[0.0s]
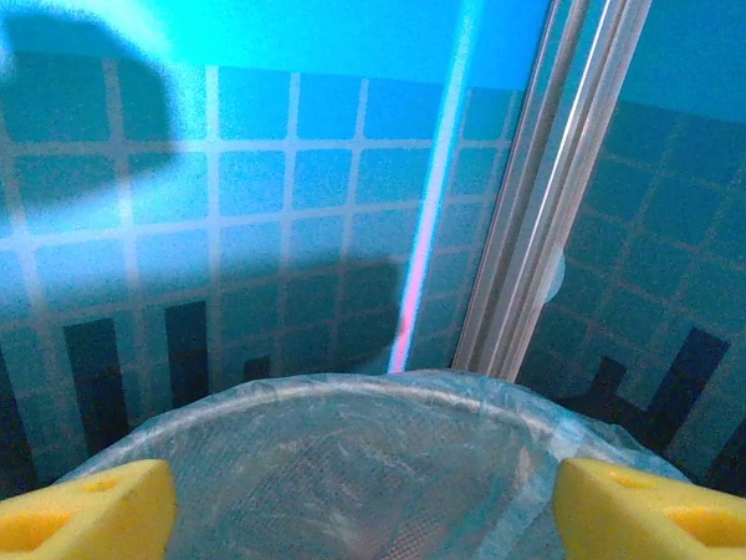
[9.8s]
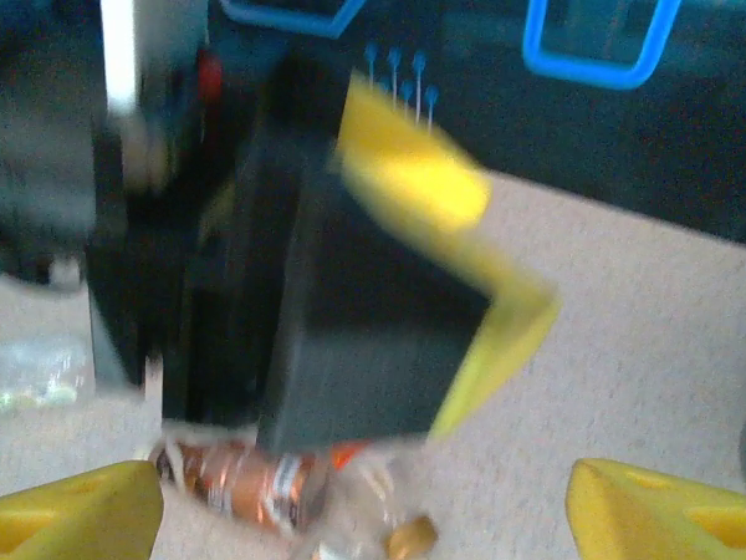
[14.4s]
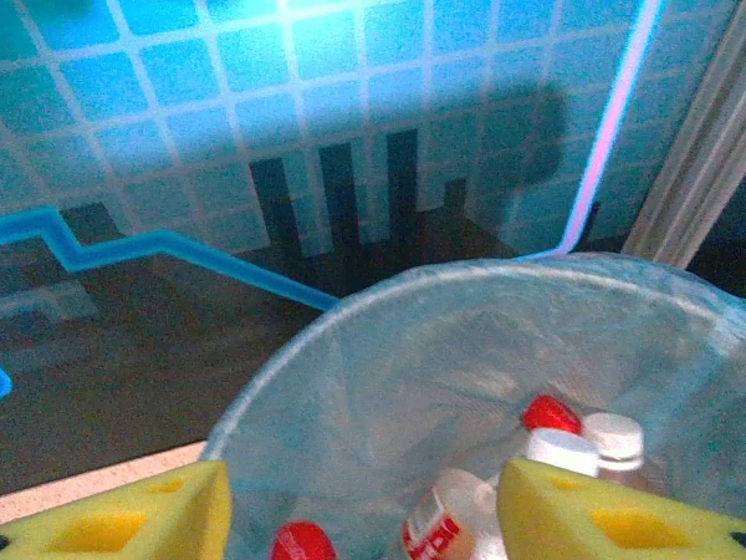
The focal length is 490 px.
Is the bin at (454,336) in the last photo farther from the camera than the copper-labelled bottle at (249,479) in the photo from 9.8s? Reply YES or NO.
NO
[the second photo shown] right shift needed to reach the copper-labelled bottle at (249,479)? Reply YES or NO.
NO
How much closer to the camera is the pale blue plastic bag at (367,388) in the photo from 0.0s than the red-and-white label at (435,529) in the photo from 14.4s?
6.6 cm
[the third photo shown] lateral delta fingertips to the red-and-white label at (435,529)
Right: 4.5 cm
